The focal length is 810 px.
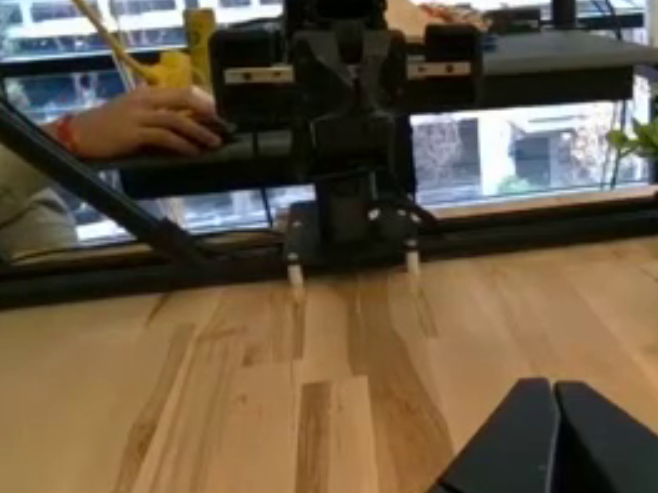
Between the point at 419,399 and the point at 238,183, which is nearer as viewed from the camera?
the point at 419,399

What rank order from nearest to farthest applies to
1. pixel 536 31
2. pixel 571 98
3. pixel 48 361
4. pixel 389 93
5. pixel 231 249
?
1. pixel 389 93
2. pixel 48 361
3. pixel 231 249
4. pixel 571 98
5. pixel 536 31

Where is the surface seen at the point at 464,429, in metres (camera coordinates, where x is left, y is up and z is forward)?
(-0.080, -0.108, 0.471)

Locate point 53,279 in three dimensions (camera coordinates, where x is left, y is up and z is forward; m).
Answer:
(0.240, -0.030, 0.787)

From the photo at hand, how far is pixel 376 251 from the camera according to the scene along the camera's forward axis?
0.748 m

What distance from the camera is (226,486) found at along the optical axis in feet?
1.488

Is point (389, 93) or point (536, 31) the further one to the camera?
point (536, 31)

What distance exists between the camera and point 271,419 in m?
0.516

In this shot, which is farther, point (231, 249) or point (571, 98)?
point (571, 98)

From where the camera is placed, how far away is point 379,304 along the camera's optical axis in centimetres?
67.6

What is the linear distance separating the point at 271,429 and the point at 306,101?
0.236m

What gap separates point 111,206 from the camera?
0.746 metres

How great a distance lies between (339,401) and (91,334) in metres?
0.259

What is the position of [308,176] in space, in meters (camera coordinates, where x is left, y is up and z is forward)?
(0.014, 0.062, 0.750)

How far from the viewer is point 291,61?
1.936ft

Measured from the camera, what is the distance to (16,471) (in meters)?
0.503

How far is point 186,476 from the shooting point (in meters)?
0.468

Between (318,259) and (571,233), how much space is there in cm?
24.1

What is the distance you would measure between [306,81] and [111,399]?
25.3 cm

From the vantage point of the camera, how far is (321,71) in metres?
0.574

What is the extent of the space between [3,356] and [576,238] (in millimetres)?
498

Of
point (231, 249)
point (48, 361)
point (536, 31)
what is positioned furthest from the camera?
point (536, 31)

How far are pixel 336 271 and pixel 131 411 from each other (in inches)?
10.28
